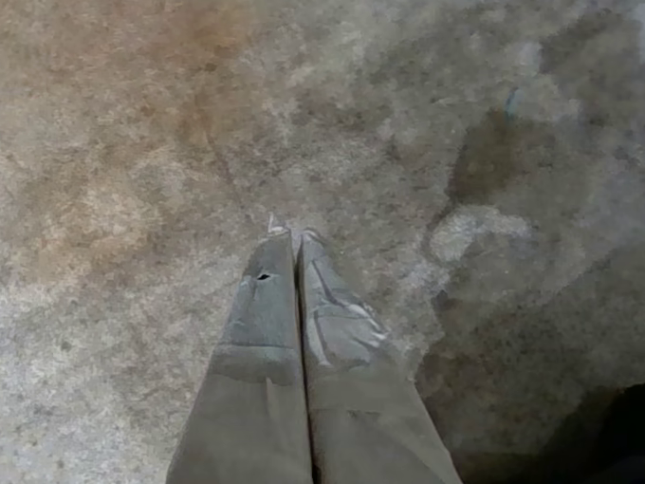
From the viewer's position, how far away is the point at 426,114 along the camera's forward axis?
50.2 centimetres

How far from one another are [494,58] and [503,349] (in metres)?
0.23

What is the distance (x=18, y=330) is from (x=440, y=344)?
35.6 cm

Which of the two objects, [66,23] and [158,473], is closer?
[66,23]

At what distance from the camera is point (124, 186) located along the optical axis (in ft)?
1.58

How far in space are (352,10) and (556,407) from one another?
0.37 metres

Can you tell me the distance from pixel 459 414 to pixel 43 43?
455 mm

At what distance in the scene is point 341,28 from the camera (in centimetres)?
48.6

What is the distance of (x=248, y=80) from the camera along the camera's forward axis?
0.48m

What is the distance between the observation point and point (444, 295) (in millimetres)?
523

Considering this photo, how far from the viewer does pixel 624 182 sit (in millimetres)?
526

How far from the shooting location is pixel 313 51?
486 millimetres

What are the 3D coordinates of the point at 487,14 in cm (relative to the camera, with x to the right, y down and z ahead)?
(12.0, -17.0, 49.7)

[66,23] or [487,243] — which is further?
[487,243]

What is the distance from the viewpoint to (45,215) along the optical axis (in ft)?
1.57

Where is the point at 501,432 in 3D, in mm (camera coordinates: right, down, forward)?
(151, 164, 545)

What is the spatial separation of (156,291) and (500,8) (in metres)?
0.34

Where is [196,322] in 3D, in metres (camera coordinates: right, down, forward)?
(-0.106, 0.067, 0.504)

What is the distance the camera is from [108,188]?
0.48 m

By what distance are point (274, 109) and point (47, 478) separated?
14.74 inches
